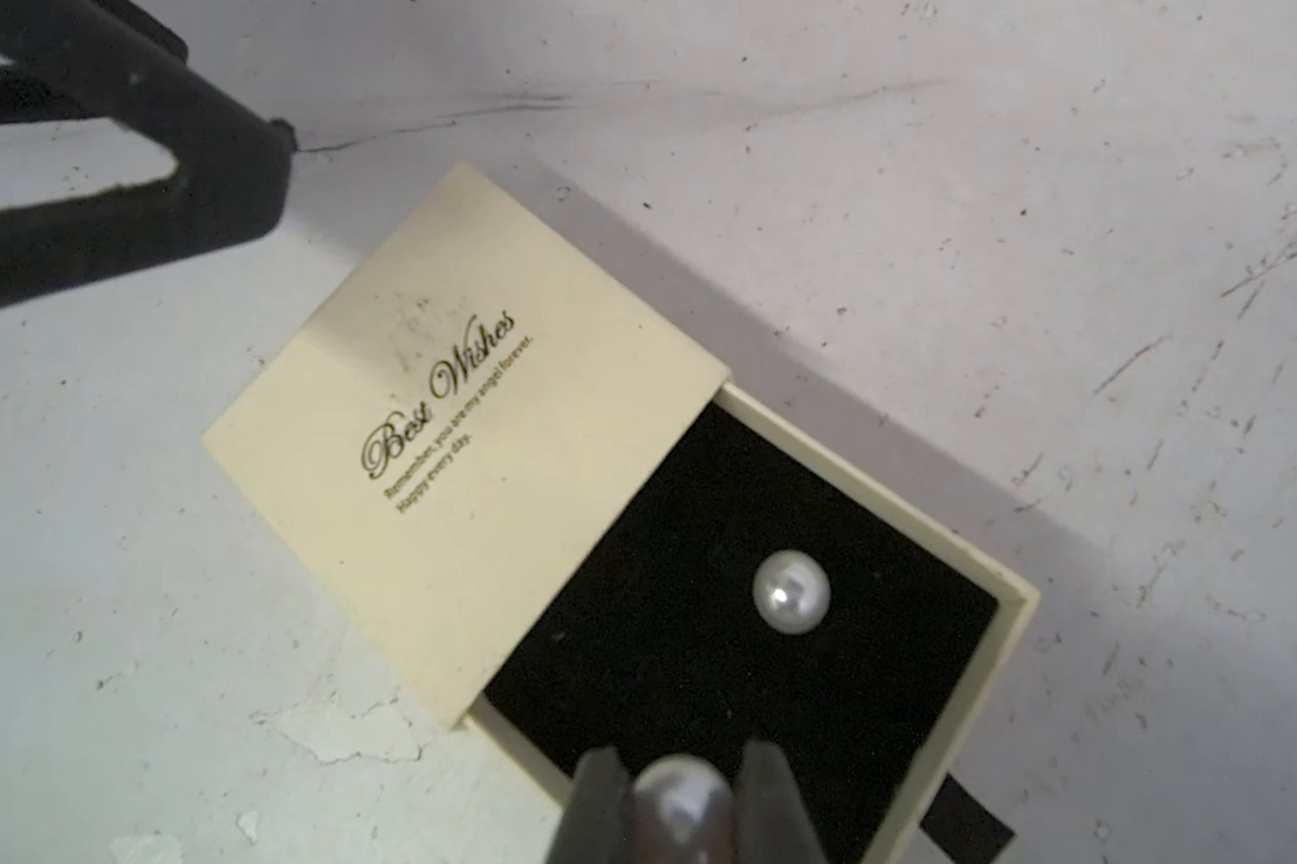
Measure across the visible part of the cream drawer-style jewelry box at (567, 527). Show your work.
True span: about 15.0 cm
Opposite edges: (302, 329), (930, 799)
Span in pixels = sqrt((930 - 302)^2 + (799 - 329)^2) = 784 px
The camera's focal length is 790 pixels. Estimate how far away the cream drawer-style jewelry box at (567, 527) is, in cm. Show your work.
Distance = focal length * true span / span in pixels = 790 * 15.0 / 784 = 15.1 cm
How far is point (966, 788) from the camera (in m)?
0.155
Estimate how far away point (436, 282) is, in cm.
17.0
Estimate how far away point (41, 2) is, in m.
0.094
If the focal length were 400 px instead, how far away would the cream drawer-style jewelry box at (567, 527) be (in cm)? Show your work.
Distance = focal length * true span / span in pixels = 400 * 15.0 / 784 = 7.7 cm
